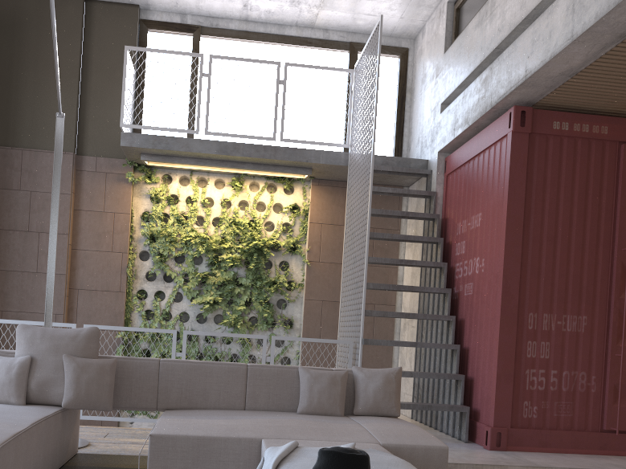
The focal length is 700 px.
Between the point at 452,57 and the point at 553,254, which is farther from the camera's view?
the point at 452,57

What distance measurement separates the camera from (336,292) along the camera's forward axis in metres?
9.25

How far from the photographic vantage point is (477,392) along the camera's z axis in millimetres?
6688

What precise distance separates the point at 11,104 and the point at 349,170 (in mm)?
4281

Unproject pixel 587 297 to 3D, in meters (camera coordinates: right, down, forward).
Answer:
(2.51, 0.58, 6.49)

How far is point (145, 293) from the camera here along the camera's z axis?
9.29 metres

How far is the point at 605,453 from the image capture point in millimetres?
6288

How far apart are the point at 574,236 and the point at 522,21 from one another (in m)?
1.92

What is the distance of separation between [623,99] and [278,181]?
4344mm

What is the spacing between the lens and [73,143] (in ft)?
29.5

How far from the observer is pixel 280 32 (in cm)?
981

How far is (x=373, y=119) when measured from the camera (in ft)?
24.1

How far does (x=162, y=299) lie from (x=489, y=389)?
15.3 feet

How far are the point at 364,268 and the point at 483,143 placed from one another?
1.70 m

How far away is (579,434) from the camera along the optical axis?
20.6 feet

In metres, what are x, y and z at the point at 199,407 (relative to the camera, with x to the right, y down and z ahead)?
(-0.80, 1.22, 4.85)

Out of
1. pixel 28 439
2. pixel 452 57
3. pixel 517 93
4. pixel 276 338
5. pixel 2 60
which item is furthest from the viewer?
pixel 2 60

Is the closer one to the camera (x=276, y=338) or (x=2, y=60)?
(x=276, y=338)

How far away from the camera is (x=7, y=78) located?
9.00 meters

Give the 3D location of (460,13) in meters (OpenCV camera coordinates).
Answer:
(1.66, -2.47, 8.49)

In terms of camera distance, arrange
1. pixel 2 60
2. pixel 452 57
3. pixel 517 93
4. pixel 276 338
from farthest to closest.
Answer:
pixel 2 60 → pixel 452 57 → pixel 276 338 → pixel 517 93

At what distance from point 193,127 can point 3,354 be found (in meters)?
5.26

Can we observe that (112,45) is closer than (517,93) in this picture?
No
